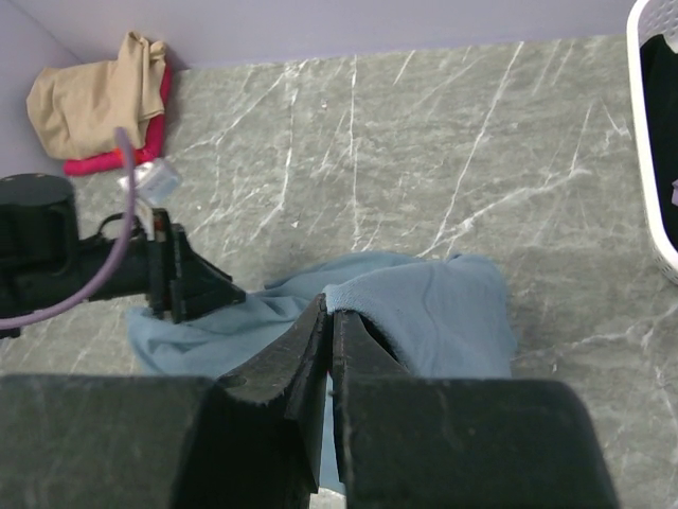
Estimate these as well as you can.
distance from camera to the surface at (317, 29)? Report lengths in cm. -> 63
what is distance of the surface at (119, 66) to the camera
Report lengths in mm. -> 733
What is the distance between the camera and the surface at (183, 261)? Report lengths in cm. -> 41
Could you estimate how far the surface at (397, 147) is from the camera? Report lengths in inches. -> 23
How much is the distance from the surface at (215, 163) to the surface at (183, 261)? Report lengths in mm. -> 309
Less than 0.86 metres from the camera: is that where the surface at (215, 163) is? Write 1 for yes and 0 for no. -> 1
